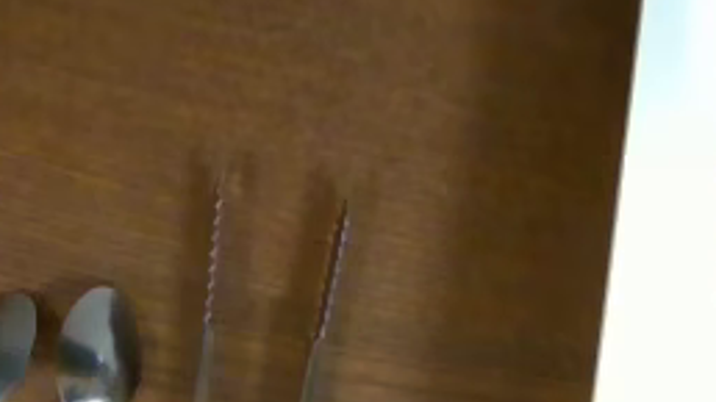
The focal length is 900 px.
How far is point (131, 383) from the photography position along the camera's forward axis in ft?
0.935

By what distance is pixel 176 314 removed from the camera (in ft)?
0.954

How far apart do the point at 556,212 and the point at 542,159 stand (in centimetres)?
1.9

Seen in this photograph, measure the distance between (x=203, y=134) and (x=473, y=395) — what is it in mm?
122

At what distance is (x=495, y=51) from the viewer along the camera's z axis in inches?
12.35

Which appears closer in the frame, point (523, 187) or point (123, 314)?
point (123, 314)

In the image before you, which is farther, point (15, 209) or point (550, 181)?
point (550, 181)

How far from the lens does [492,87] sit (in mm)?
312

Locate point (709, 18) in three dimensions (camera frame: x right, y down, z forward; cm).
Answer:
(10.6, -5.5, 26.7)

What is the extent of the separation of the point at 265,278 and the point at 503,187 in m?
0.086

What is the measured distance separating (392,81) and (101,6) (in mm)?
102

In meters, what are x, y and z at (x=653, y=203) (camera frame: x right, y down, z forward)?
(0.084, 0.001, 0.257)

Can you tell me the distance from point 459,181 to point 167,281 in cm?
10.1

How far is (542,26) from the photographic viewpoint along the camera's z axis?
1.040 ft

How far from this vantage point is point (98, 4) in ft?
0.983

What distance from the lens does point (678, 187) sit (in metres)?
0.259

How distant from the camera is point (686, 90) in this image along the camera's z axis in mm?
263

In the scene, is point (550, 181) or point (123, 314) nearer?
point (123, 314)

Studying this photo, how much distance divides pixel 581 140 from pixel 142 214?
151 millimetres

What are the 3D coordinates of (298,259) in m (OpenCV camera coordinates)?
(-0.019, 0.018, 0.297)

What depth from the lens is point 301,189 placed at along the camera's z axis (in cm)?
30.0
